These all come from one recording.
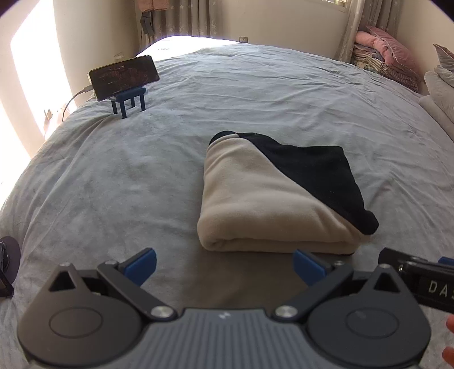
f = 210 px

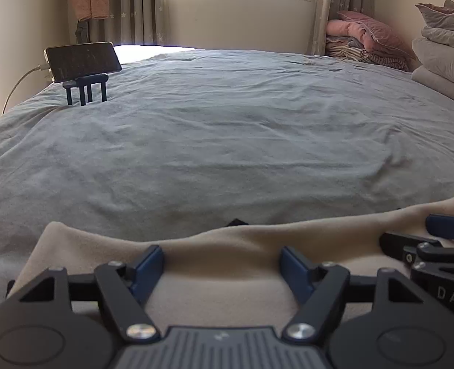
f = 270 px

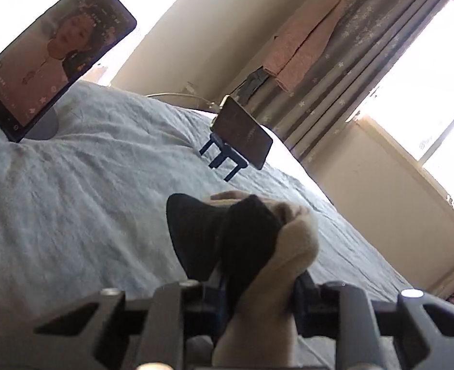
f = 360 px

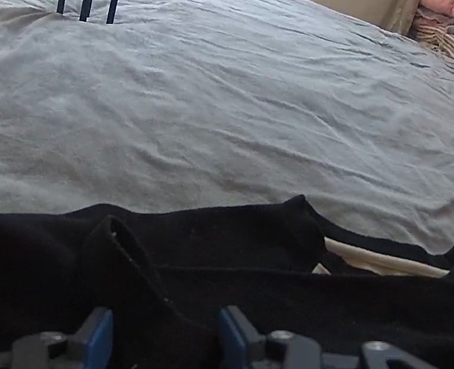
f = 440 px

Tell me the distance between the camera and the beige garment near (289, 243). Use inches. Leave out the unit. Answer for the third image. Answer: 5.1
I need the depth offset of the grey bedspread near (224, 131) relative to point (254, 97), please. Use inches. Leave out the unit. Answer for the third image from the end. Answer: -5.8
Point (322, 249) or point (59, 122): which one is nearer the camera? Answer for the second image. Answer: point (322, 249)
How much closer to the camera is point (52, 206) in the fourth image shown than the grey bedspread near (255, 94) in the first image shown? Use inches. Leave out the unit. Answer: 9.8
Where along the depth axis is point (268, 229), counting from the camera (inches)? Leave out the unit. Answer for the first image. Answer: 7.5
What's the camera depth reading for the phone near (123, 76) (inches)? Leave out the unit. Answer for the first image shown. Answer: 14.6
